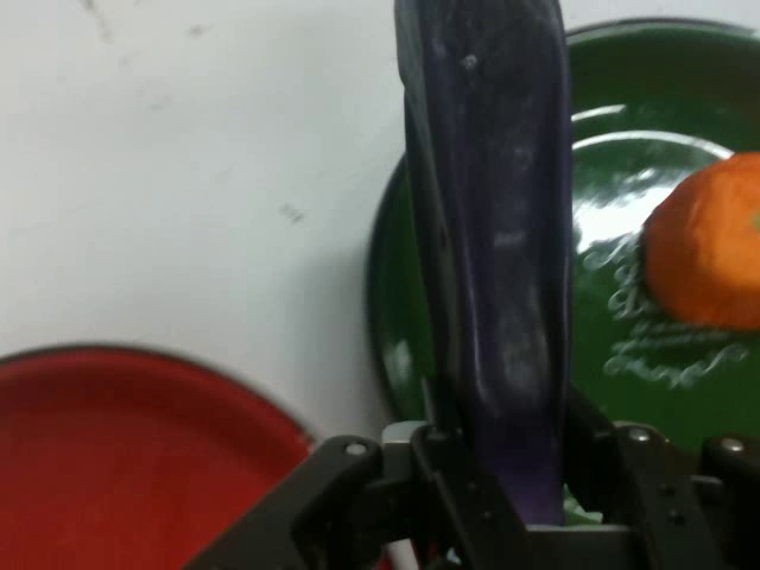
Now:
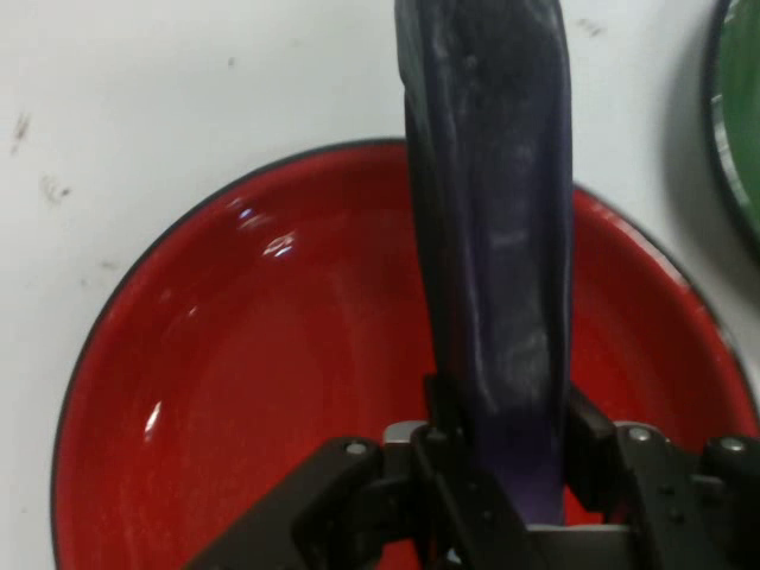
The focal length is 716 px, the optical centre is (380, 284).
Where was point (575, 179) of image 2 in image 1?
[279, 364]
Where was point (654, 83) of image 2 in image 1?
[350, 268]
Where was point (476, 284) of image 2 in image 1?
moved
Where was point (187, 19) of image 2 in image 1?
out of view
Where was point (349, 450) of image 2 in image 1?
on the gripper
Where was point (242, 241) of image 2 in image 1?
out of view
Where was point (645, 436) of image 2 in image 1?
on the gripper
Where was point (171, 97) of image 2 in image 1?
out of view
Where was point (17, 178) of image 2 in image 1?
out of view
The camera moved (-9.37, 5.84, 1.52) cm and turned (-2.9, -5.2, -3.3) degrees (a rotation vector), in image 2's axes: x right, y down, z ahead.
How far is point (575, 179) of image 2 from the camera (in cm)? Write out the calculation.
Match in image 1: (279, 364)
Lens distortion: small
Corrected for the turn = (279, 364) rotated by (2.9, 5.2, 3.3) degrees = (342, 323)
Disparity in x = 342 - 575 = -233 px
Pixels from centre = 342 - 380 = -38 px
Depth = (focal length × move right - pixels from centre × move ahead) / disparity = (716 × (-9.37) - (-38) × 1.52) / (-233) = (-6708.92 - (-57.76)) / (-233) = -6651.16 / (-233) = 28.5 cm
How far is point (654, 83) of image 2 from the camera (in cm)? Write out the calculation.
Match in image 1: (350, 268)
Lens distortion: small
Corrected for the turn = (350, 268) rotated by (2.9, 5.2, 3.3) degrees = (417, 232)
Disparity in x = 417 - 654 = -237 px
Pixels from centre = 417 - 380 = 37 px
Depth = (focal length × move right - pixels from centre × move ahead) / disparity = (716 × (-9.37) - 37 × 1.52) / (-237) = (-6708.92 - 56.24) / (-237) = -6765.16 / (-237) = 28.5 cm
